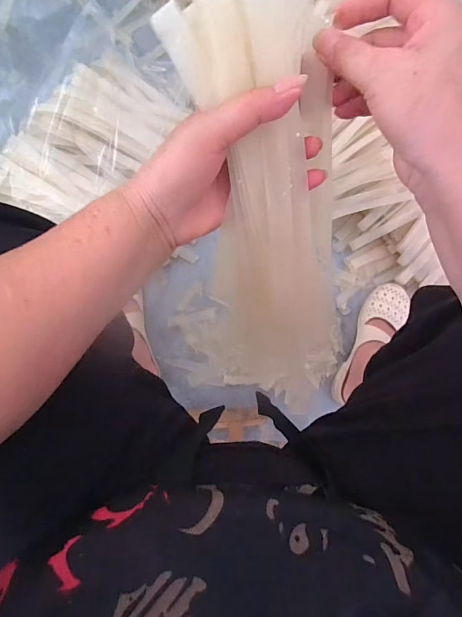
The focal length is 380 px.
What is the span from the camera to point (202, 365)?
0.703 metres

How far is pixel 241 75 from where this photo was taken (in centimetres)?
22.0

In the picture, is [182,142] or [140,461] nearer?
[182,142]

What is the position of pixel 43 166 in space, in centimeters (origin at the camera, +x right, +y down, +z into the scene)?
(-30.2, -22.9, 60.7)

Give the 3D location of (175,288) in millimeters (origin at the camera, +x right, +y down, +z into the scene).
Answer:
(-102, -37, 694)

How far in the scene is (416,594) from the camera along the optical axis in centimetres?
18.8

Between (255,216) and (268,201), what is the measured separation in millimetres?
14

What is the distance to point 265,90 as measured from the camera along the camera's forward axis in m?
0.212

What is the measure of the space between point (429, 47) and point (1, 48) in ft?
2.723

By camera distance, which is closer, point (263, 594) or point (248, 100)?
point (263, 594)

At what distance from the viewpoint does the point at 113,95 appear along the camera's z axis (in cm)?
66.0

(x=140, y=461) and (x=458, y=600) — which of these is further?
(x=140, y=461)

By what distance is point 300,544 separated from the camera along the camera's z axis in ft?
0.702

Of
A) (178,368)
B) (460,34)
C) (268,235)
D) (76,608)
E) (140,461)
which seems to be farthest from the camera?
(178,368)

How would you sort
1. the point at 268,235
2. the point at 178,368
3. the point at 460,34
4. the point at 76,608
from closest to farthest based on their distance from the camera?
the point at 76,608 < the point at 460,34 < the point at 268,235 < the point at 178,368

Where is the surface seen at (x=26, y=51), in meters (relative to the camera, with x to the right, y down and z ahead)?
(-0.389, -0.489, 0.712)

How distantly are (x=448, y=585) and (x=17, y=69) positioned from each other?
3.045 ft

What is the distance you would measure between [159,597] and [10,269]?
0.187 m

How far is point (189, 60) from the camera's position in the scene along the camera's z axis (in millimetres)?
216

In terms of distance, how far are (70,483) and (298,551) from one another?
0.644ft

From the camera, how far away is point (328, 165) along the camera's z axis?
279 millimetres

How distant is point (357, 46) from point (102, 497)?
372 mm

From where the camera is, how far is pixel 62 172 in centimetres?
61.3
